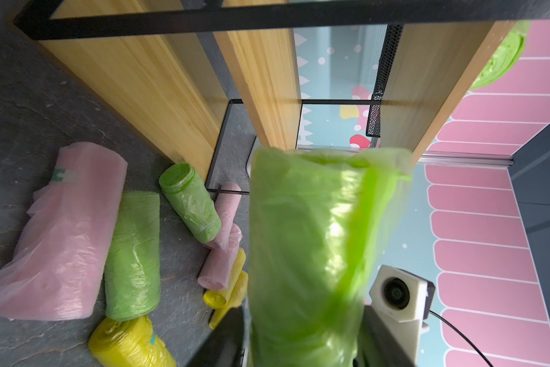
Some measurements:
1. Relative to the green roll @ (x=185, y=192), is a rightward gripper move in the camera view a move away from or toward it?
Away from.
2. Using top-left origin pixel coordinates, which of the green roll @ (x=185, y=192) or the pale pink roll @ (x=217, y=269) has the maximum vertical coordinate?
The pale pink roll.
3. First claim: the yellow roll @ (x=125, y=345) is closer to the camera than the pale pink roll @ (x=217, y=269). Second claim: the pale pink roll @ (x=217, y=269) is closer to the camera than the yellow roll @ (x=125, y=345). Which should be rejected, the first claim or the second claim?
The second claim.
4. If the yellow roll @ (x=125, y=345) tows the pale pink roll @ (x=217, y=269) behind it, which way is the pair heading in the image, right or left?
Left.
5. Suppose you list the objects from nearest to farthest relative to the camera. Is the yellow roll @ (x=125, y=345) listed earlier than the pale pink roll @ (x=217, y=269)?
Yes.
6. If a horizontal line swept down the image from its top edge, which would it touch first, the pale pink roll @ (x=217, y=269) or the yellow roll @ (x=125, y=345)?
The pale pink roll.
